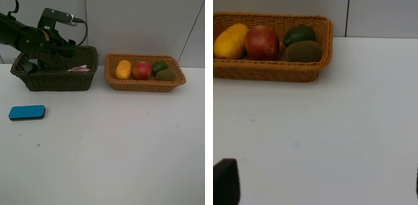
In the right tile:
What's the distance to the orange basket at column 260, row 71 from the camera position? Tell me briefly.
Close to 51.8 cm.

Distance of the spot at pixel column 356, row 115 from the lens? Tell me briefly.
The spot at pixel column 356, row 115 sits about 48.7 cm away.

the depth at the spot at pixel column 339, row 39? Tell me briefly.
About 67.1 cm from the camera.

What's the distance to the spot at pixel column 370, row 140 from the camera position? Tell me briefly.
I'd say 44.7 cm.

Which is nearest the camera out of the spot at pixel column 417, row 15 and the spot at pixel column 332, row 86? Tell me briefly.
the spot at pixel column 332, row 86

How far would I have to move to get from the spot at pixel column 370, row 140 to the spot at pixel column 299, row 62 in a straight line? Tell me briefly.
Roughly 21.4 cm in a straight line.

